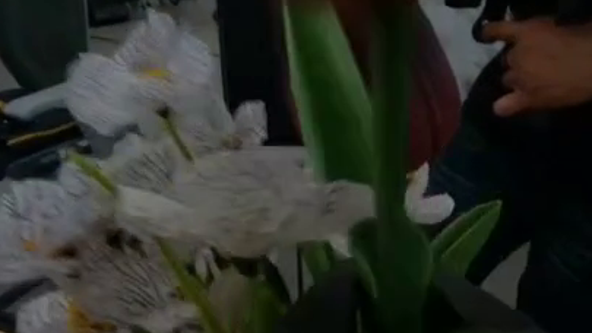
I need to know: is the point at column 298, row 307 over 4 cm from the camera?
yes
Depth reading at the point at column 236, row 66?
241 cm
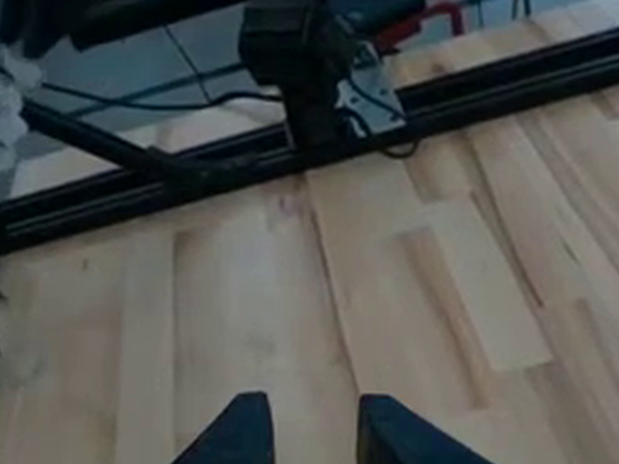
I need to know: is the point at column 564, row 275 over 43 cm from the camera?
yes
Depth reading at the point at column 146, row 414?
59 cm
